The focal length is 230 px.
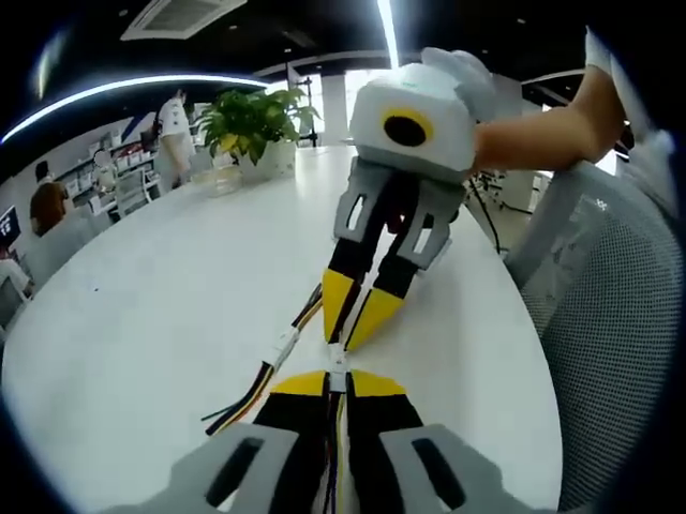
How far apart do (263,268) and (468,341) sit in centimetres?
21.7

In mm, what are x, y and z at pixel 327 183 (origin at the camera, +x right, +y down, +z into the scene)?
(-32, -212, 547)

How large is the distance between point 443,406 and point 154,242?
0.51 metres

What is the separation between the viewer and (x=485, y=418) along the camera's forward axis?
0.10m

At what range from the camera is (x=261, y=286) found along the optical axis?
21.8cm

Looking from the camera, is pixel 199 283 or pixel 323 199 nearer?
pixel 199 283

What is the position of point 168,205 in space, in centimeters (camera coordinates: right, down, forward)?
(-60.6, -22.0, 60.9)

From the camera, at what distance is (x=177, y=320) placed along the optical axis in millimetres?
176

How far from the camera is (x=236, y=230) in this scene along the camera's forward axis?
1.111ft

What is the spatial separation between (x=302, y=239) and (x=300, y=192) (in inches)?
9.40

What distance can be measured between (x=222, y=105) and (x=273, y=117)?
168mm

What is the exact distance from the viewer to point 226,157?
574 millimetres

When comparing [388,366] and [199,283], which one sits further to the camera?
[199,283]

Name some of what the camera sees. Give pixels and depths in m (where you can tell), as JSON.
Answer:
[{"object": "small white JST connector", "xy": [339, 361], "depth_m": 0.141}, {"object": "loose multi-wire cable", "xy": [281, 348]}, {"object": "white table", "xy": [161, 288], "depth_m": 0.219}, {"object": "potted plant", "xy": [253, 130], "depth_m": 0.510}, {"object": "grey mesh chair", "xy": [612, 353]}]

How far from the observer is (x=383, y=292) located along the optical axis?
138 millimetres

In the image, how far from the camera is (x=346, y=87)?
4.31m

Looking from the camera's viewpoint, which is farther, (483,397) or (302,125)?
(302,125)

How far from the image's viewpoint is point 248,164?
57.6cm
